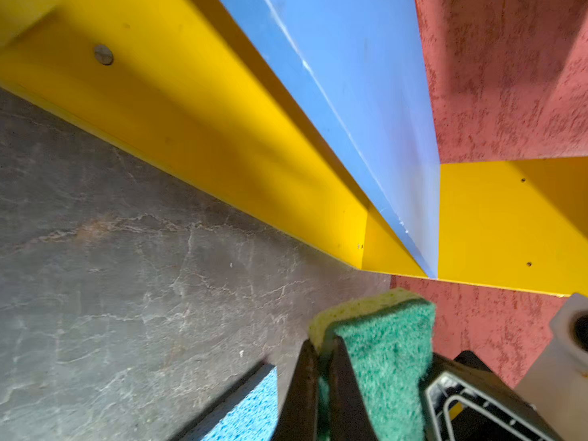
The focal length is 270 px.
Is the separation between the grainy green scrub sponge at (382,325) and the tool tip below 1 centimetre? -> No
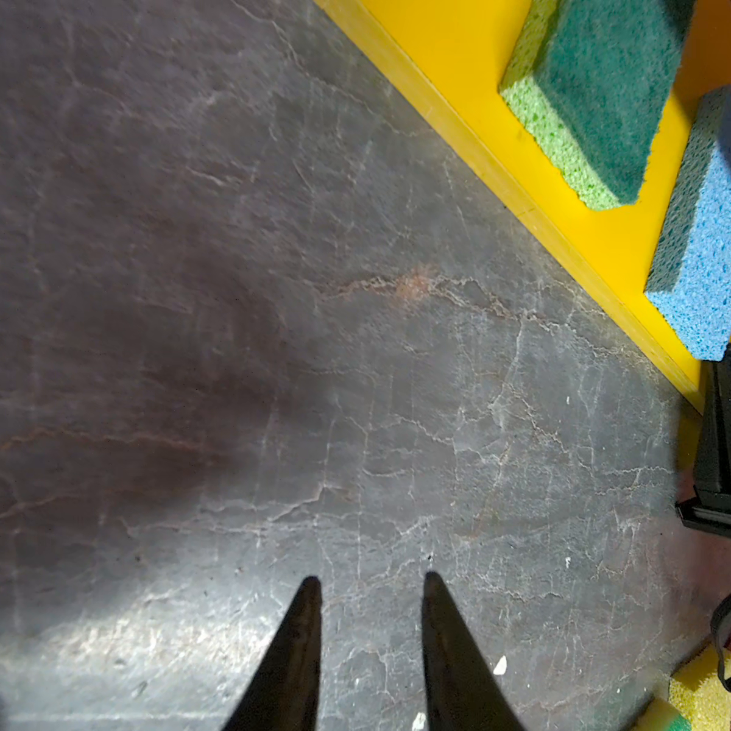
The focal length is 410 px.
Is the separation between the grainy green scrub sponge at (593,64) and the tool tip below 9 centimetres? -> No
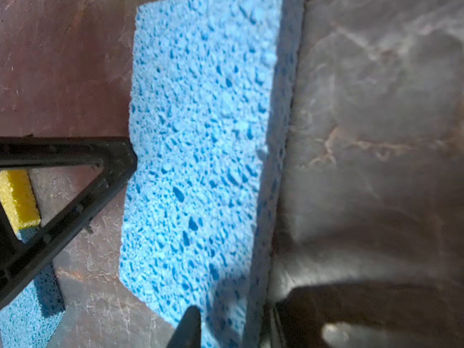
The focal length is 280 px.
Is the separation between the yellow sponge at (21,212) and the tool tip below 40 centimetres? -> Yes
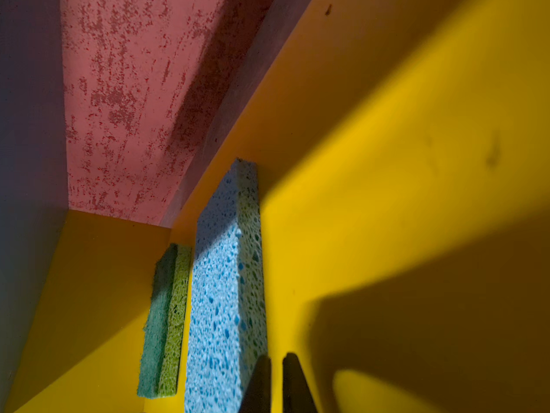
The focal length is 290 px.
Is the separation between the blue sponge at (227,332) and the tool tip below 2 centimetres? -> No
